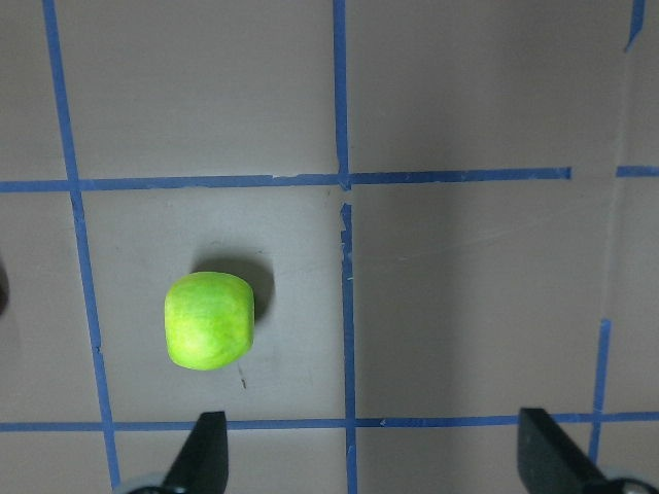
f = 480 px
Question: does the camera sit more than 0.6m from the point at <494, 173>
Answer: no

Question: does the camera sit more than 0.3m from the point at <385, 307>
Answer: yes

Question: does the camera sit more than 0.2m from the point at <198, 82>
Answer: yes

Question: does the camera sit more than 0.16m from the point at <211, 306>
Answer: yes

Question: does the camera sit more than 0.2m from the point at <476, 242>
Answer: yes

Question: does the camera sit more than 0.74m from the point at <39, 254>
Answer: no

